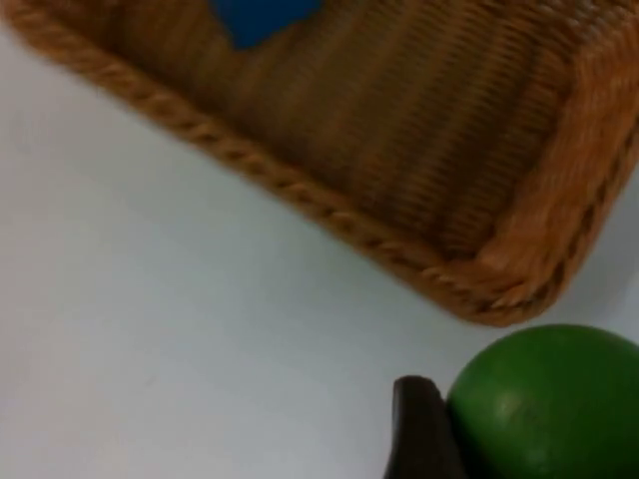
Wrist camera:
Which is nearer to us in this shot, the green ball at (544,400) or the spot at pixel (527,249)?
the green ball at (544,400)
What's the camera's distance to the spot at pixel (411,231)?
31.1 centimetres
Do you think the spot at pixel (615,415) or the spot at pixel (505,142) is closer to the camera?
the spot at pixel (615,415)
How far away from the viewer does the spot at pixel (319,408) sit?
30.9 centimetres
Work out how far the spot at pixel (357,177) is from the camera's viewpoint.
31.6 centimetres
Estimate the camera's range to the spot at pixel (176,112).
26.4 centimetres
